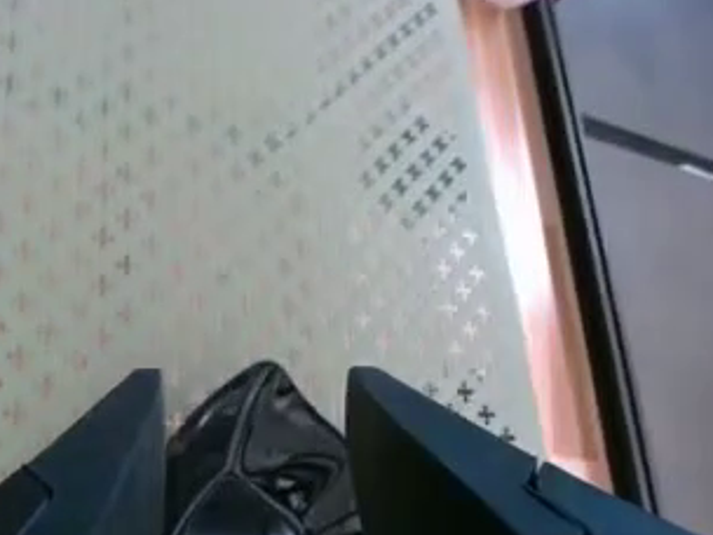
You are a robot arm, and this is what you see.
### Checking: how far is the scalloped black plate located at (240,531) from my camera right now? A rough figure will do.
0.2 m

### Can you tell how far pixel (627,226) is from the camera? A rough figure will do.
2.2 m

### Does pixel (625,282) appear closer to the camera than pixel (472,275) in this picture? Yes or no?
No

